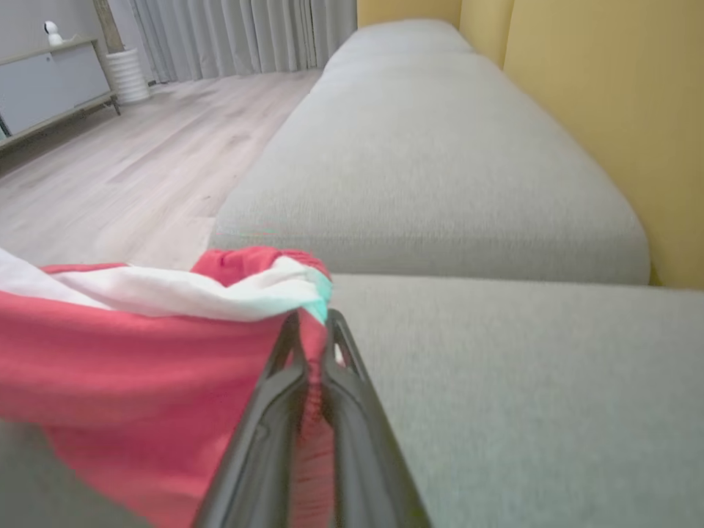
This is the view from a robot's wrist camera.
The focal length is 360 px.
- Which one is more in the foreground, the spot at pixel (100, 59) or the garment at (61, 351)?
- the garment at (61, 351)
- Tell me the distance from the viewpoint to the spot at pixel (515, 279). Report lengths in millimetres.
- approx. 427 millimetres
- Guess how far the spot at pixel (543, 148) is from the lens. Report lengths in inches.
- approx. 22.4 inches
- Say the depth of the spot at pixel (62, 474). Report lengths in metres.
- approx. 0.166 metres
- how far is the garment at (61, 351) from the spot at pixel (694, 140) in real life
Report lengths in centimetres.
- approx. 59.9 centimetres
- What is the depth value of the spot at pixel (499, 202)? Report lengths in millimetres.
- approx. 453 millimetres
